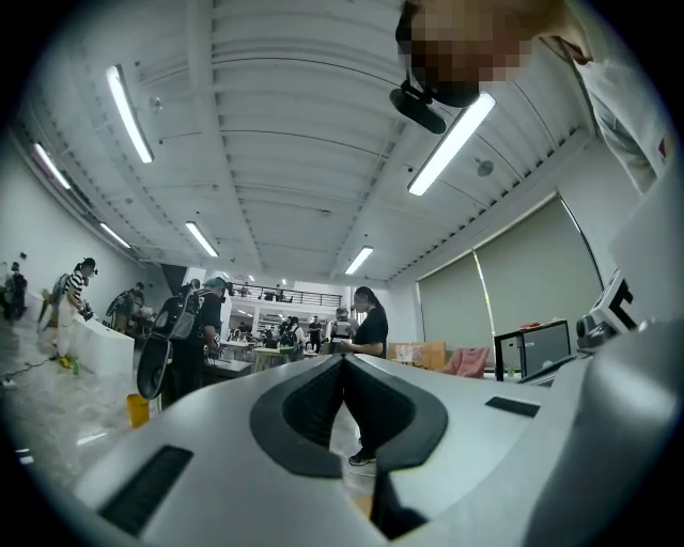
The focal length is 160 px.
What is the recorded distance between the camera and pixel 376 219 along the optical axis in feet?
8.107

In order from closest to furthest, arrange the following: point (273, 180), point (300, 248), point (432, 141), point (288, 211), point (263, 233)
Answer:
1. point (432, 141)
2. point (273, 180)
3. point (288, 211)
4. point (263, 233)
5. point (300, 248)

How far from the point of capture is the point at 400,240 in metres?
2.984

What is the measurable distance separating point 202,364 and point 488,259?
4075 mm

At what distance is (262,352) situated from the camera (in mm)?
3198

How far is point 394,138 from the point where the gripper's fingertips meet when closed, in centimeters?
194.4

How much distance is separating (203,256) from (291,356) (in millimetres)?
3543

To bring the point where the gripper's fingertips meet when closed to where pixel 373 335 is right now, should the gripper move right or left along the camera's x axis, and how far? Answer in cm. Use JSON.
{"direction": "right", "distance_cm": 26.0}

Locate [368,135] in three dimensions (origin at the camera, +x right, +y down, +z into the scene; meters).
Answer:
(0.272, -1.398, 1.293)

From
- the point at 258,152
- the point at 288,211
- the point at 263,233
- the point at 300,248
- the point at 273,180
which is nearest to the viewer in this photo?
the point at 258,152

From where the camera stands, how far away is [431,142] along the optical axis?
4.139 feet

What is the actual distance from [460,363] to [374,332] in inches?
82.06

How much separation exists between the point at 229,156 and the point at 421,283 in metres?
4.351

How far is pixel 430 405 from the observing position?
48 mm

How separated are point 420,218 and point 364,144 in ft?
4.885

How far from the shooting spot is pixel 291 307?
4770 mm

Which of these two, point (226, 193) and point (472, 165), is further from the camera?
point (226, 193)

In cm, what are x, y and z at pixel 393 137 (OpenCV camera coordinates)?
(53.4, -139.6, 128.8)

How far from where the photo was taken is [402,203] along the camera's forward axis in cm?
212.0

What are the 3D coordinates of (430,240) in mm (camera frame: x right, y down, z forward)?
(1771, -691, 2929)

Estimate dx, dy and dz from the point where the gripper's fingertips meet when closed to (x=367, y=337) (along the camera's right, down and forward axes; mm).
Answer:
(210, 456, 1170)

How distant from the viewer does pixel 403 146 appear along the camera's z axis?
49.95 inches

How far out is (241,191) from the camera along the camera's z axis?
1.919 metres

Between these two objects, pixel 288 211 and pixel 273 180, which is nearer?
pixel 273 180

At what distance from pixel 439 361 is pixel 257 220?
14.025 ft

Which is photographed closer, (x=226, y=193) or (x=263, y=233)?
(x=226, y=193)

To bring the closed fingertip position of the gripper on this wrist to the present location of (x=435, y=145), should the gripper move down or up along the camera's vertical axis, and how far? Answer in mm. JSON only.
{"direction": "up", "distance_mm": 1425}
